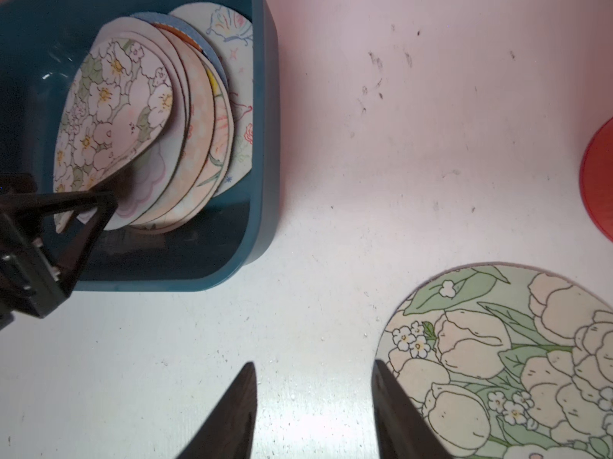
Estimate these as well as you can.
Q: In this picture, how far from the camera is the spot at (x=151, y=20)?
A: 256mm from the camera.
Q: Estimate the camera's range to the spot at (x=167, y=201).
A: Estimated at 238mm.
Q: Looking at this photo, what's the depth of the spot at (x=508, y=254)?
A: 183mm, roughly.
